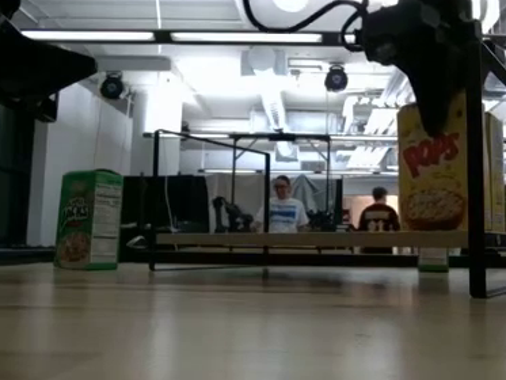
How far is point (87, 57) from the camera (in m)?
0.389
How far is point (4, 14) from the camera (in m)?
0.413
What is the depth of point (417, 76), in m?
0.400
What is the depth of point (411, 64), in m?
0.398
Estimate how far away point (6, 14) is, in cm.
41.4
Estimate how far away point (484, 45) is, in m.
0.446
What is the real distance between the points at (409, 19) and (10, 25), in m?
0.327
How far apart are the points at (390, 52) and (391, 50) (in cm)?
0.2
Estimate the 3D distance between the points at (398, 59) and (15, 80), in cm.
32.4
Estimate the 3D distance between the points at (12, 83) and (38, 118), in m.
0.089
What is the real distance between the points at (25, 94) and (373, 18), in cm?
31.2
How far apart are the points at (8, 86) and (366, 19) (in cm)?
30.5
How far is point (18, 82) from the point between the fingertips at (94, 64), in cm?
6.1
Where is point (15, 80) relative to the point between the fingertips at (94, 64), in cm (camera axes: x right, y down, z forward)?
-5.3, 2.1, -2.5
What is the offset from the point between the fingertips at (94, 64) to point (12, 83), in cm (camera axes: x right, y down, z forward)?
-5.7, 2.3, -2.3
